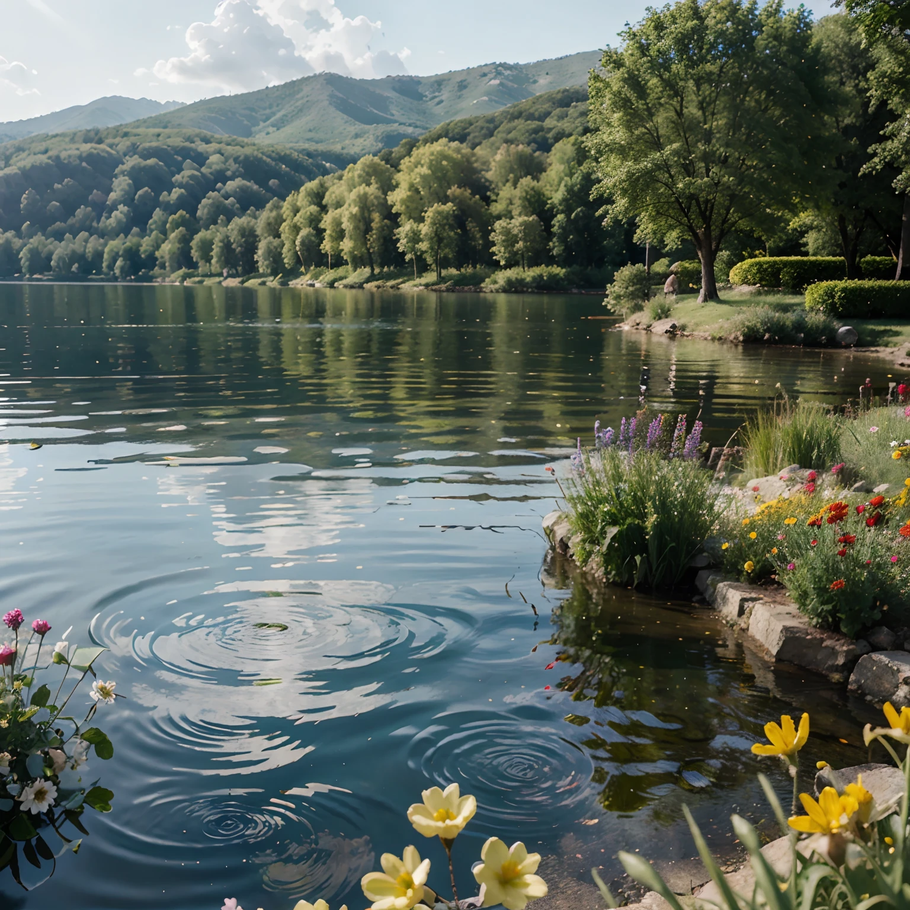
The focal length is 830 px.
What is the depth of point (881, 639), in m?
6.012
